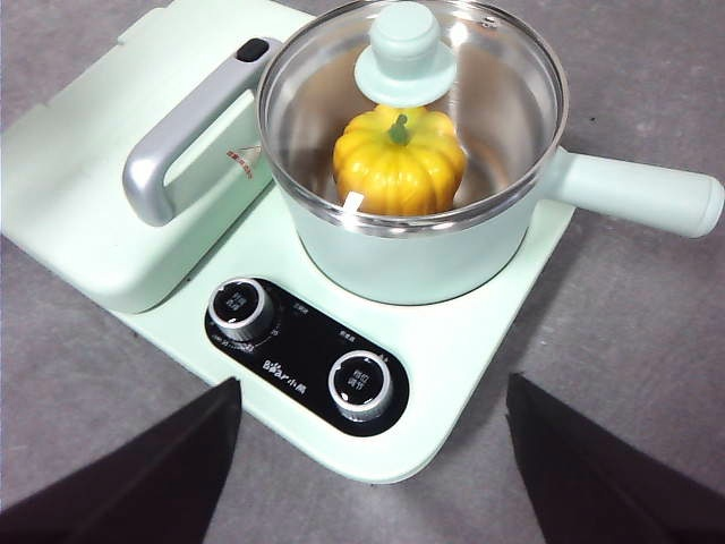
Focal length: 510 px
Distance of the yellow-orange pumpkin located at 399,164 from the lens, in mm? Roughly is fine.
292 mm, roughly.
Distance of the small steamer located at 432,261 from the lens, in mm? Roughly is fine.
255 mm, roughly.
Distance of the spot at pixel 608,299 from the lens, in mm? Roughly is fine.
355 mm, roughly.
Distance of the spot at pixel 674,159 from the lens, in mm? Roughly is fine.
404 mm, roughly.
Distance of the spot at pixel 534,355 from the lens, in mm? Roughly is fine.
341 mm, roughly.
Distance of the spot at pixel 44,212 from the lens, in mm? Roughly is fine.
320 mm, roughly.
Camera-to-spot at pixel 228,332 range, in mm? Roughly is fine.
293 mm from the camera.
